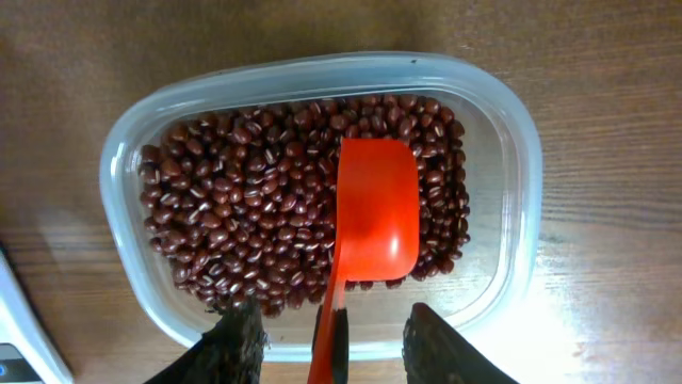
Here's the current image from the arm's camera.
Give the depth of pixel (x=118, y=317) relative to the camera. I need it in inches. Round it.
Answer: approximately 10 inches
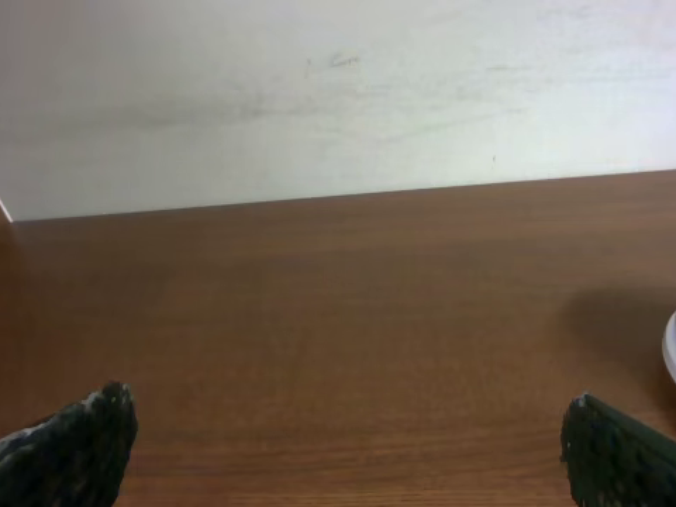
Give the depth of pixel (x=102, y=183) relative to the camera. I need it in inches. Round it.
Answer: approximately 26 inches
